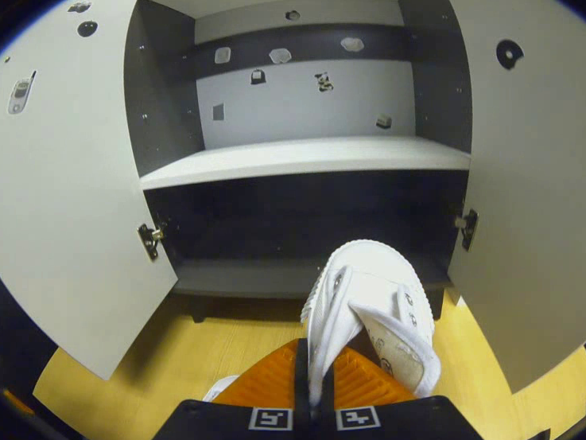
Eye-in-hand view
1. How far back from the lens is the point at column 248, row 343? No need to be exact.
0.42m.
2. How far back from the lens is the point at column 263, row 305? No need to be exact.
0.52m.
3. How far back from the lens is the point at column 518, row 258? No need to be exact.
0.18m.
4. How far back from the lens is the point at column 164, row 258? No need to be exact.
0.39m.
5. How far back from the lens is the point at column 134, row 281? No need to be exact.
0.31m.
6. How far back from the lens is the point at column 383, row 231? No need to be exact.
0.52m.
